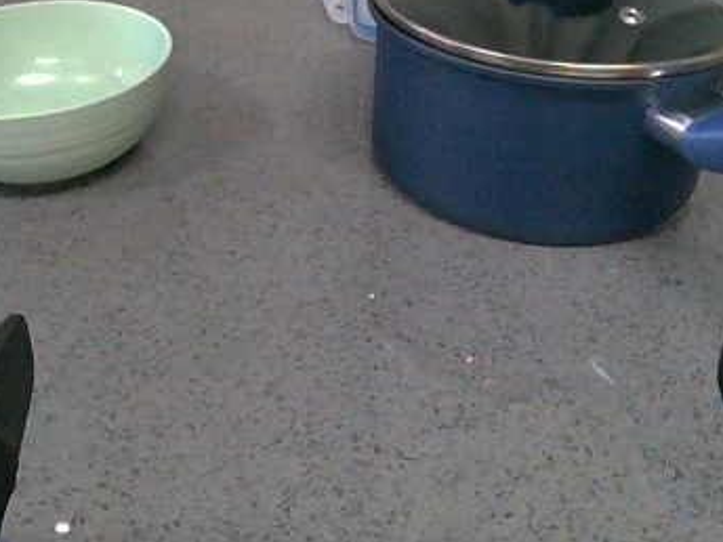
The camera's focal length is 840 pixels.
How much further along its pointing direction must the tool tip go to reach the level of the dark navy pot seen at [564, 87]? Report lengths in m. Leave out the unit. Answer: 0.211
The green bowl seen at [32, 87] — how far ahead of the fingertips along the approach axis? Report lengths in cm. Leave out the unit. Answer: 34.6
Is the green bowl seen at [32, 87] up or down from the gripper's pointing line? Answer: down
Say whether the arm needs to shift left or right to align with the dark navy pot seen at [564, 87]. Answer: right
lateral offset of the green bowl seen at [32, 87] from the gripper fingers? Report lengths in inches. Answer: left by 6.1
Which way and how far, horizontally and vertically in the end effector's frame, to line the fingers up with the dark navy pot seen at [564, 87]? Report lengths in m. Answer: right by 0.095; down by 0.068
